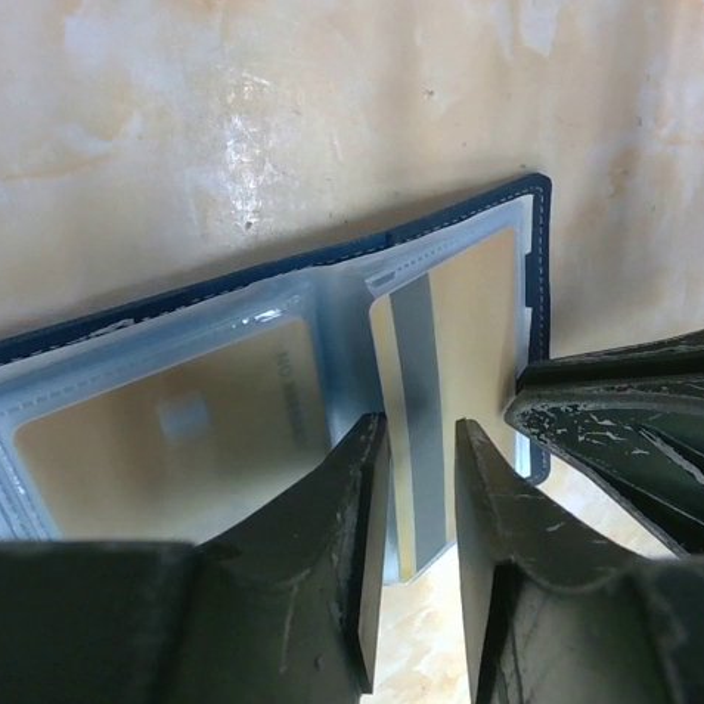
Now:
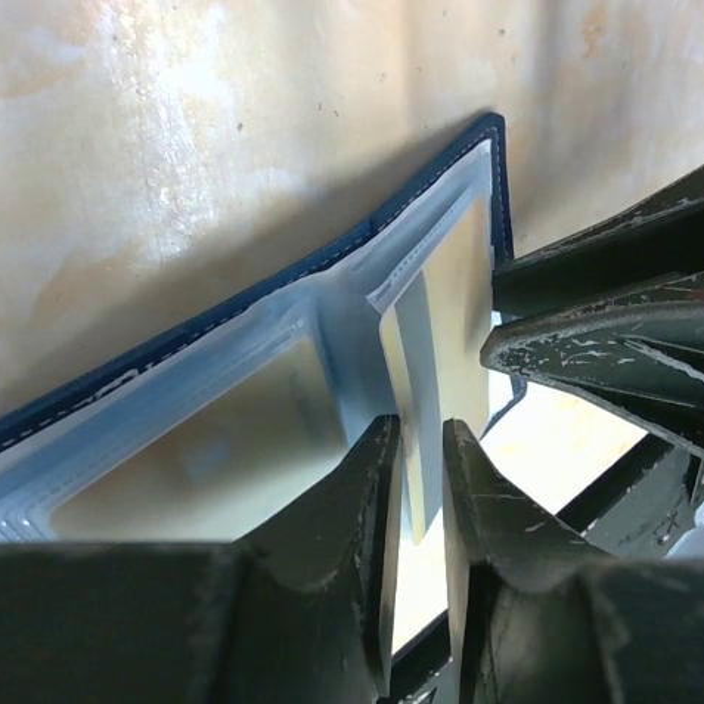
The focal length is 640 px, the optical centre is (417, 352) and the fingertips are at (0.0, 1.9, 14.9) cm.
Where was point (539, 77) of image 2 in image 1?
[564, 210]
